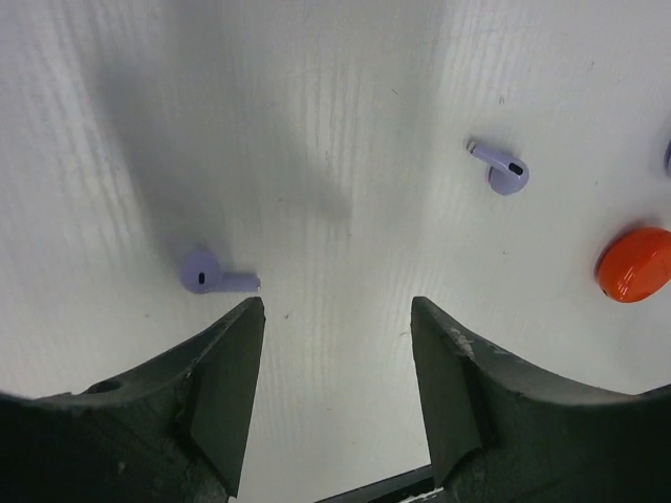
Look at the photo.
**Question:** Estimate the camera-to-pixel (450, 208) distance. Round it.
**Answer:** around 18 cm

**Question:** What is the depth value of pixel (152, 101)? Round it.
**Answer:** around 12 cm

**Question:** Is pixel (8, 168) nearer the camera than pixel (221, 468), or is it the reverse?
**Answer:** pixel (221, 468)

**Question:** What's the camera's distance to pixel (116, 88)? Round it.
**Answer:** around 12 cm

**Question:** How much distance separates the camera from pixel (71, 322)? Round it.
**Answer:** around 15 cm

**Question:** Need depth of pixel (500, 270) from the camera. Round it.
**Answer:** around 22 cm

